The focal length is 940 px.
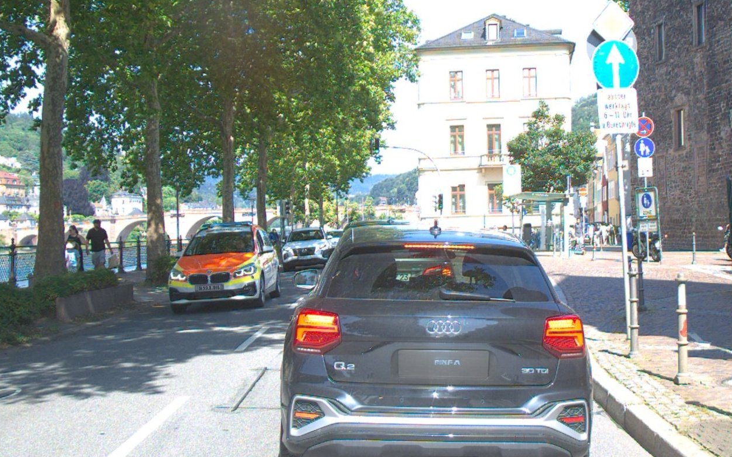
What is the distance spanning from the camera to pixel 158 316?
18.3 meters

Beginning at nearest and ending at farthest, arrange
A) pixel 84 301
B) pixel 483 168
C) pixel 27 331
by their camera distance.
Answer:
pixel 27 331 → pixel 84 301 → pixel 483 168

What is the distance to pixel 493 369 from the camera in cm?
491

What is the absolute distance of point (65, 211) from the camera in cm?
1924

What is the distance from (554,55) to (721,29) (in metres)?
24.7

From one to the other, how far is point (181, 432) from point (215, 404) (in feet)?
3.55

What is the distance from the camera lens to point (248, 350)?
38.3ft

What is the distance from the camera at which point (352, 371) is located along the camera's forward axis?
4.89 metres

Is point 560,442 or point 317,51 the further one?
point 317,51

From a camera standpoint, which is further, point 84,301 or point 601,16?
point 84,301

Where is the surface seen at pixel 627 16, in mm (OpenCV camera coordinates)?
(3084, -2388, 10978)

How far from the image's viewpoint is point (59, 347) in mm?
13545

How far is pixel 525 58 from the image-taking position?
68.0 meters

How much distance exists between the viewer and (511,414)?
4.91 meters

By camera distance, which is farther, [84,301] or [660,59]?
[660,59]

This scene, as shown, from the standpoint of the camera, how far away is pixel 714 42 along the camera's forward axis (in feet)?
145

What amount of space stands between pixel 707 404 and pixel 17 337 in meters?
10.3

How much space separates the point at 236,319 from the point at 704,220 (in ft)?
113

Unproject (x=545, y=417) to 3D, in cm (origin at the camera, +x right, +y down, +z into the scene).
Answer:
(92, 92, 479)

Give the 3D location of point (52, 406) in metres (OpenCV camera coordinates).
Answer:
(-2.80, 1.52, 8.56)

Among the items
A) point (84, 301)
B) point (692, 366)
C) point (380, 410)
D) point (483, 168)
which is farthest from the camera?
point (483, 168)

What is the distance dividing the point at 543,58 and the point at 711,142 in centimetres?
2482

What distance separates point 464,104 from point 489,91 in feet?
6.71
